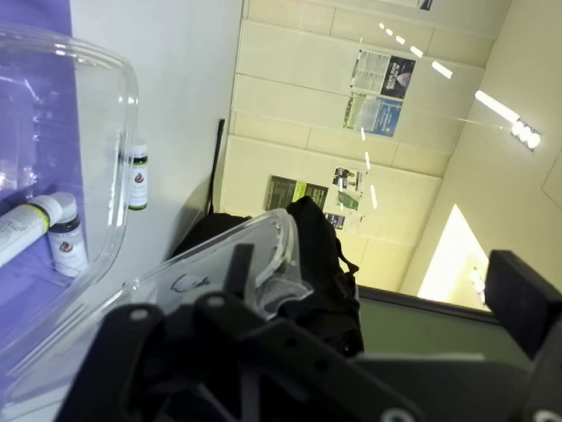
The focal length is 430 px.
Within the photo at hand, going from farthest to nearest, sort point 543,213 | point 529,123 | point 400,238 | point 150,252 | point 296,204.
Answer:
point 400,238 > point 529,123 > point 543,213 > point 296,204 > point 150,252

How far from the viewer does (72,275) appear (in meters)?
0.370

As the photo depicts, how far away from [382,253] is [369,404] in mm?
5486

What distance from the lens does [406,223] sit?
16.838 feet

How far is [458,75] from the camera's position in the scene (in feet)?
14.719

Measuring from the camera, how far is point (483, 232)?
397.1 centimetres

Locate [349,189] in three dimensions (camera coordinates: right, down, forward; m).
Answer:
(0.806, -0.256, 5.004)

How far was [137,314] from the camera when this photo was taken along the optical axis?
107mm

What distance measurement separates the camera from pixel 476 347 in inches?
91.81

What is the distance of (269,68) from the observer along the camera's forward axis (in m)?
4.576

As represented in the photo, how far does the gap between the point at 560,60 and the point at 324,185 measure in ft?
8.408

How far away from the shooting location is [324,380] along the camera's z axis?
0.080 meters

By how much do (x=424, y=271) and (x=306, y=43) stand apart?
2.901 meters

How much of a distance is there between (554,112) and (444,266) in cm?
207.2

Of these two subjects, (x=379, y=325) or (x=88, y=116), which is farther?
(x=379, y=325)

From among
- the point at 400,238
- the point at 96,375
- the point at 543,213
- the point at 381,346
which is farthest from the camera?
the point at 400,238

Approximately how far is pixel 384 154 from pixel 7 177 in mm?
4770

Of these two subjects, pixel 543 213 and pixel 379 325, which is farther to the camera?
pixel 543 213

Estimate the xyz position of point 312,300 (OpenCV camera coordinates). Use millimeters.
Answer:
(55, 154, 737)

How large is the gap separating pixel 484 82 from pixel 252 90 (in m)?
2.468

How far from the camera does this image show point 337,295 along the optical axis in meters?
0.792

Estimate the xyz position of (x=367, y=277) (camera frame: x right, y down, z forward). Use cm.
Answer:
(113.2, 86.6, 555.5)

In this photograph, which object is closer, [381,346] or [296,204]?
[296,204]
